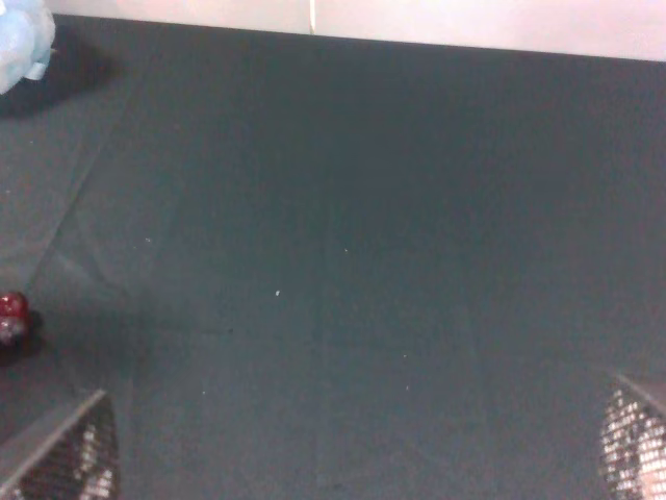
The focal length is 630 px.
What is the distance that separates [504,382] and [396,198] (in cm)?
17.4

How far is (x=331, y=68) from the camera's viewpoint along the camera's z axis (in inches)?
24.64

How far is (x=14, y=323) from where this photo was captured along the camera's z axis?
1.346 ft

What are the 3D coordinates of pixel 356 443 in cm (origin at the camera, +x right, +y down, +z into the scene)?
(1.3, 11.4, 37.8)

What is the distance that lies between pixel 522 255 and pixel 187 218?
0.26m

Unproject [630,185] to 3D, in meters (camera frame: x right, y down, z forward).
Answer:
(0.242, -0.053, 0.525)

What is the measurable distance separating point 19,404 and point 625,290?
41.0 cm

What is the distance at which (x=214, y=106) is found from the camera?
0.58m

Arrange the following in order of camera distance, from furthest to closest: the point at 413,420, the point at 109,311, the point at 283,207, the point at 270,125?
the point at 270,125
the point at 283,207
the point at 109,311
the point at 413,420

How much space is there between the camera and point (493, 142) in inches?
21.96

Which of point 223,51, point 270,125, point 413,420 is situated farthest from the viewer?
point 223,51

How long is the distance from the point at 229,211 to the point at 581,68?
38.2cm

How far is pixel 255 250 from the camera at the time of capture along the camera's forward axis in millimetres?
474

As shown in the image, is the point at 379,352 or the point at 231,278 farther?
the point at 231,278

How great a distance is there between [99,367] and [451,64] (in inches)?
17.09

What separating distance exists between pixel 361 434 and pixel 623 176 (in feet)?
1.05

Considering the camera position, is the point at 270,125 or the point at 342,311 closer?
the point at 342,311

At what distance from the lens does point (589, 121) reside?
579 millimetres

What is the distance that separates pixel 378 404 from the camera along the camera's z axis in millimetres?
394

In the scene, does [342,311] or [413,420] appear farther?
[342,311]

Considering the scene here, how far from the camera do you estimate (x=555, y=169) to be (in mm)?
536

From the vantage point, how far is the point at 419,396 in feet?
1.31

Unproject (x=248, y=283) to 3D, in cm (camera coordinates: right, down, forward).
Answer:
(-6.2, 2.4, 45.3)
